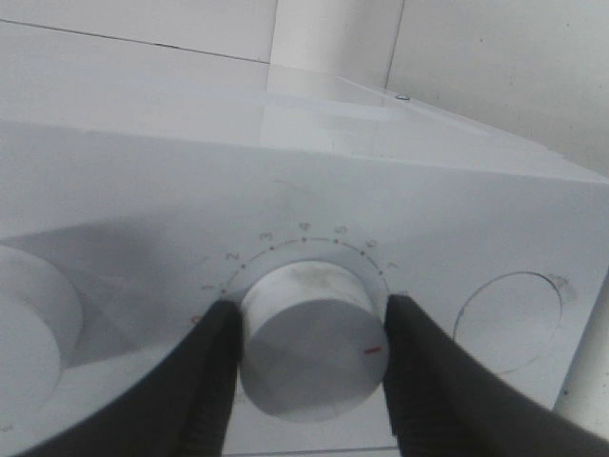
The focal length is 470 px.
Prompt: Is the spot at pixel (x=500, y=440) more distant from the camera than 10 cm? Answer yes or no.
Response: No.

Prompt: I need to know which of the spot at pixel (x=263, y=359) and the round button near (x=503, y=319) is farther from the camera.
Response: The round button near (x=503, y=319).

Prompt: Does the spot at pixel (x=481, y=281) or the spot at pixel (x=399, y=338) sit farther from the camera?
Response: The spot at pixel (x=481, y=281).

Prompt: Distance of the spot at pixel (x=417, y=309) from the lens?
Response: Around 11.2 cm.

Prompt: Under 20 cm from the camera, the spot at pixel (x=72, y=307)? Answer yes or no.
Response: Yes.

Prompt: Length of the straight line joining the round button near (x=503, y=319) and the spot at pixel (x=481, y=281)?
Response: Around 1.6 cm.

